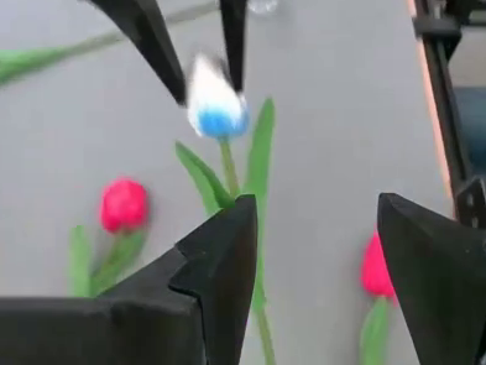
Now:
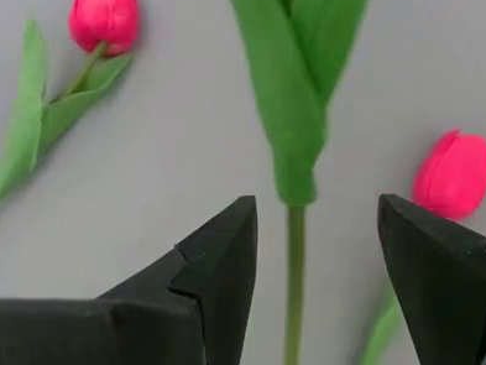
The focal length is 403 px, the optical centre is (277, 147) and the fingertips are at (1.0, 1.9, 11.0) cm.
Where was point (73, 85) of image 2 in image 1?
[108, 259]
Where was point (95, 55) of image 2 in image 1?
[120, 235]
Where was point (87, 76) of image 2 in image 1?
[116, 250]
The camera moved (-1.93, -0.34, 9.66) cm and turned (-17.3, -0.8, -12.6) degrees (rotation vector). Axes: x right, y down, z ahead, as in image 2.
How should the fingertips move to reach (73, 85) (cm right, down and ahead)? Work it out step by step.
Same point in image 1: (108, 259)
Lens distortion: small
Corrected for the turn = (108, 259) rotated by (17.3, 0.8, 12.6) degrees = (112, 98)
Disparity in x = 112 - 73 = 39 px
Pixels from centre = 112 - 277 = -165 px
Depth = (focal length × move right - pixels from centre × move ahead) / disparity = (403 × (-1.93) - (-165) × 9.66) / 39 = (-777.79 - (-1593.9)) / 39 = 816.11 / 39 = 20.9 cm
Right of the camera = (x - centre x) × depth / focal length = (73 - 277) × 20.9 / 403 = -10.6 cm
Down from the camera = (y - centre y) × depth / focal length = (85 - 147) × 20.9 / 403 = -3.2 cm
From the fingertips = (right, down, depth) - fingertips = (-10.6, -3.2, 20.9) - (1.0, 1.9, 11.0) = (-11.6, -5.1, 9.9) cm
Between the fingers? no
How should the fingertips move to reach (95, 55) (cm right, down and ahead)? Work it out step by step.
Same point in image 1: (120, 235)
Lens distortion: small
Corrected for the turn = (120, 235) rotated by (17.3, 0.8, 12.6) degrees = (126, 77)
Disparity in x = 126 - 95 = 31 px
Pixels from centre = 126 - 277 = -151 px
Depth = (focal length × move right - pixels from centre × move ahead) / disparity = (403 × (-1.93) - (-151) × 9.66) / 31 = (-777.79 - (-1458.66)) / 31 = 680.87 / 31 = 22.0 cm
Right of the camera = (x - centre x) × depth / focal length = (95 - 277) × 22.0 / 403 = -9.9 cm
Down from the camera = (y - centre y) × depth / focal length = (55 - 147) × 22.0 / 403 = -5.0 cm
From the fingertips = (right, down, depth) - fingertips = (-9.9, -5.0, 22.0) - (1.0, 1.9, 11.0) = (-10.9, -6.9, 11.0) cm
Between the fingers? no
